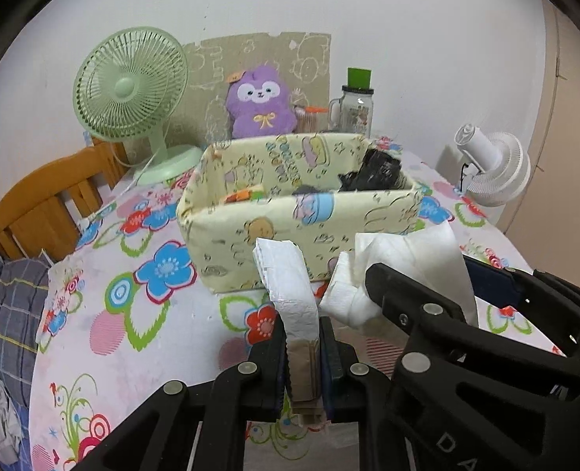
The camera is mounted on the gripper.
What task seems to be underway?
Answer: Moving a wrapped item, perhaps to or from the storage box
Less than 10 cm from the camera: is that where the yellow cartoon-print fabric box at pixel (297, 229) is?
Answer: no
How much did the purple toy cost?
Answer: Can't tell from the photo
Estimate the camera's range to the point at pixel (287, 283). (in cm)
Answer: approximately 11.0 cm
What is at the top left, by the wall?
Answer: A green fan
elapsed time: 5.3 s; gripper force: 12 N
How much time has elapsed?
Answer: 5.3 s
